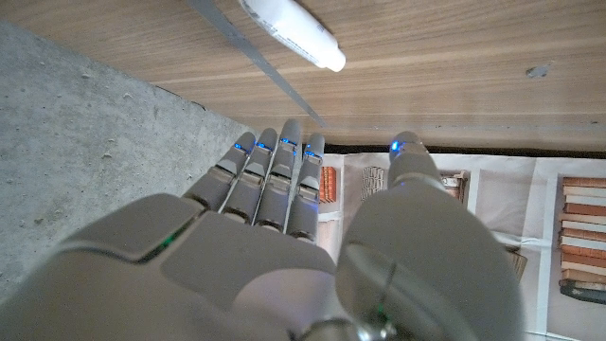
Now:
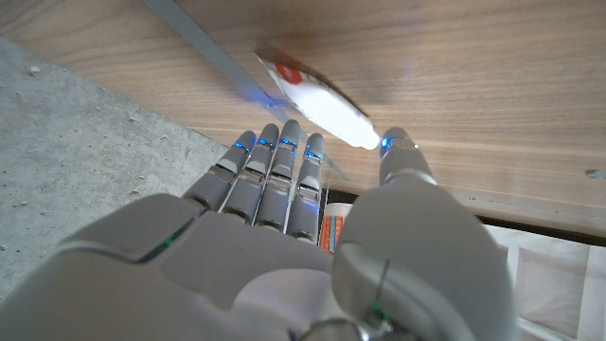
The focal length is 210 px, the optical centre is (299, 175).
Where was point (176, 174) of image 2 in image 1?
[149, 136]
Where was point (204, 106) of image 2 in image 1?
[163, 48]
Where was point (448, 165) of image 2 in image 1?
[413, 87]
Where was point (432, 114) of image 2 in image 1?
[391, 20]
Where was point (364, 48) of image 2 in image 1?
out of view
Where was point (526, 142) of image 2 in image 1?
[476, 43]
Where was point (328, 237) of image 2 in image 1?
hidden
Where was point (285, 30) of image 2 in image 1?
out of view
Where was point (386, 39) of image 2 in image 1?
out of view
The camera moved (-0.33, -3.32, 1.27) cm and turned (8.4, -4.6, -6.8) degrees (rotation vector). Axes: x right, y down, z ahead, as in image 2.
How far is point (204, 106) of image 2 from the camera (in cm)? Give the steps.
Same point in image 1: (163, 48)
Lens distortion: small, but non-square pixels can throw off triangulation
Depth by eye: about 24.4 cm
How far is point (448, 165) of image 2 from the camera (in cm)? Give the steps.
Same point in image 1: (413, 87)
Lens distortion: small, but non-square pixels can throw off triangulation
Depth by eye: about 24.4 cm
